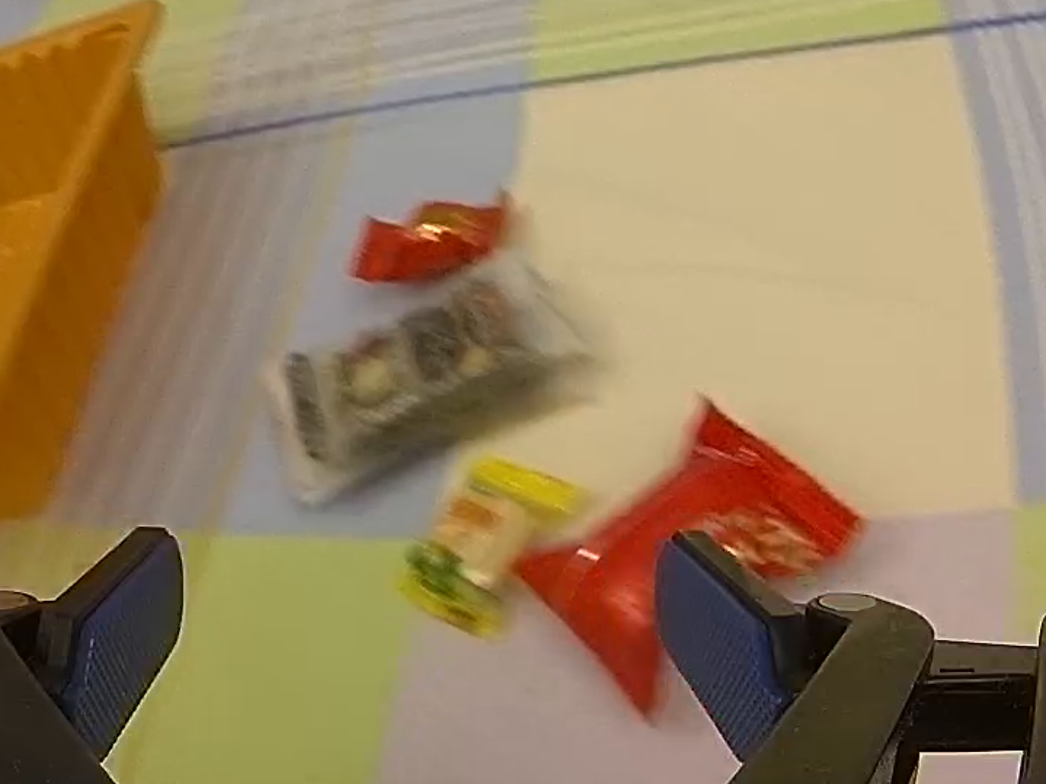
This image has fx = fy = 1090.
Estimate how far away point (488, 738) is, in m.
0.241
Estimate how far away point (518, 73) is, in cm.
39.2
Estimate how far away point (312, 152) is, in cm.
41.0
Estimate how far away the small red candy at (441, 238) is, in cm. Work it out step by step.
True size ~ 5.3 cm
Edge pixels: (349, 266), (511, 218)
Size in the image = sqrt((511 - 349)**2 + (266 - 218)**2) = 169 px
Distance = focal length * true size / size in the image = 1090 * 5.3 / 169 = 34.2 cm
